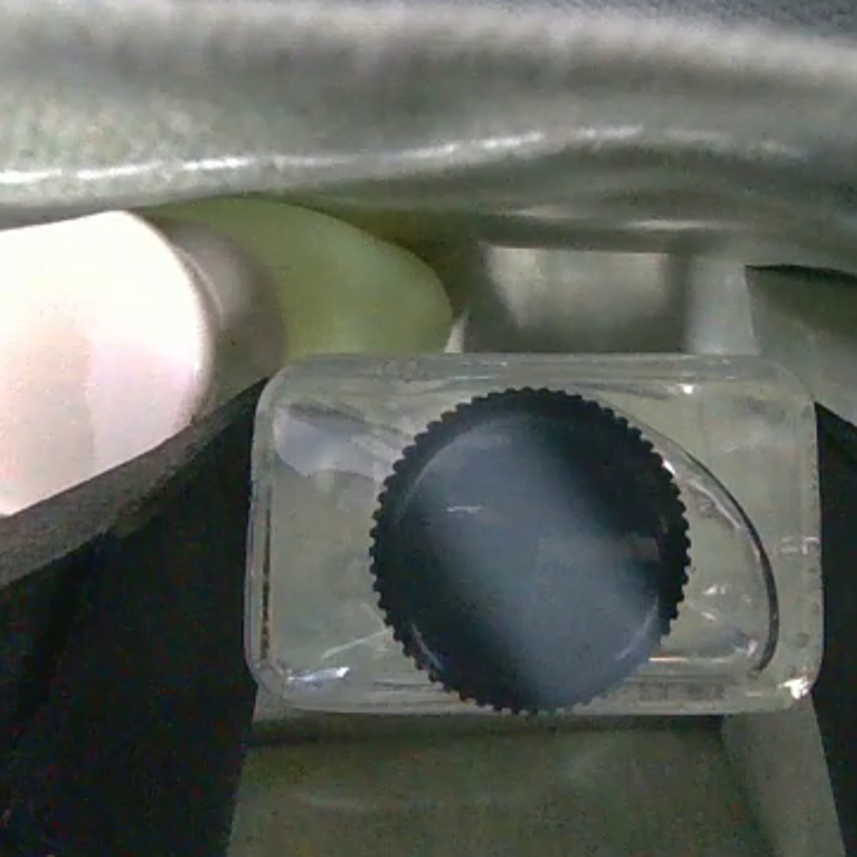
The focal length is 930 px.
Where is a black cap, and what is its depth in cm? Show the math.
Position in the image: (531, 552)
Edges: (417, 663), (643, 437)
Size in pixels = sqrt((643 - 417)^2 + (663 - 437)^2) = 320 px
True size ≈ 3.4 cm
Depth = focal length * true size / size in pixels = 930 * 3.4 / 320 = 9.9 cm
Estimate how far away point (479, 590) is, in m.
0.099
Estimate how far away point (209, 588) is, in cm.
10.8
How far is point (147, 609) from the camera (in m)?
0.095
